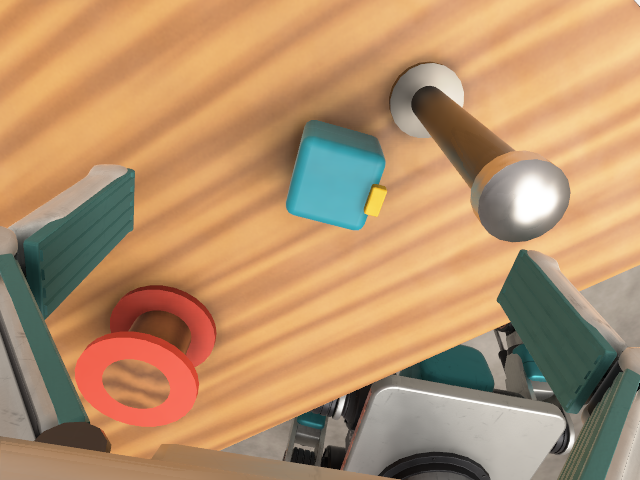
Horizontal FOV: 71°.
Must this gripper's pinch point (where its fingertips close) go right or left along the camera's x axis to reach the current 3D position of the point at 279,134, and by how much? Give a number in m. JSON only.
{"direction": "left", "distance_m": 0.024}

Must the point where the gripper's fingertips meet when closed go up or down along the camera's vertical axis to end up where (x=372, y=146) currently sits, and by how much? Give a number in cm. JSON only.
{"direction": "up", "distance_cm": 4.3}

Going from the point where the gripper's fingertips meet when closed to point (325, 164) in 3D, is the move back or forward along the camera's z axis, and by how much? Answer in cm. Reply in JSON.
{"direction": "forward", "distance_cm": 3.0}

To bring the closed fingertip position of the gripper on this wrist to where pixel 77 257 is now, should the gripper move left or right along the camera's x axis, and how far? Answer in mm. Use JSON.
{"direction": "left", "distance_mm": 72}

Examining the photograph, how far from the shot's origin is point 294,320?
0.294 m

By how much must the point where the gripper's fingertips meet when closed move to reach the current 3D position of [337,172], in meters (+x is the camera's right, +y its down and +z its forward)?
(0.005, -0.030, 0.032)

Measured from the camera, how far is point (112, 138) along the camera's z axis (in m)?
0.240

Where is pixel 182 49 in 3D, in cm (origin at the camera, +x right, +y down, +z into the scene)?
(-6.7, -9.2, 21.9)

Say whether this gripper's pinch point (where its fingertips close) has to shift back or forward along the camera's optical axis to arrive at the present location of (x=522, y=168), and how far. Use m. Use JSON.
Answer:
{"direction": "back", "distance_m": 0.067}

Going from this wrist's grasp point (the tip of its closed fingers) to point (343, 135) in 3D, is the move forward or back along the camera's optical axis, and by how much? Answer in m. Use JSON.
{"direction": "forward", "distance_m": 0.043}

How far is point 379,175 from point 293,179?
0.129 ft

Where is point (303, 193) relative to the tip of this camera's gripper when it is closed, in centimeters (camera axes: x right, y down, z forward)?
(-1.0, -2.1, 3.7)

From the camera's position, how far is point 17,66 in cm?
22.4

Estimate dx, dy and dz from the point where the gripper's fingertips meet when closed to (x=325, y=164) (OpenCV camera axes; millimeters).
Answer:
(0, -33, 30)

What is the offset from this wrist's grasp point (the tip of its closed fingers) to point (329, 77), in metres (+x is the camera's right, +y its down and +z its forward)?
(0.002, -0.079, 0.051)

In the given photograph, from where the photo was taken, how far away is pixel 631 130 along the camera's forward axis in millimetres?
232

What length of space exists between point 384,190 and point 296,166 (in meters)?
0.041

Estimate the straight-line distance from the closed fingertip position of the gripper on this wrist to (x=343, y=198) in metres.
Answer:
0.043

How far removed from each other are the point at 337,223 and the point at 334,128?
4.7cm

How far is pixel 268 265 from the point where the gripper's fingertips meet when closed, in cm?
10.9
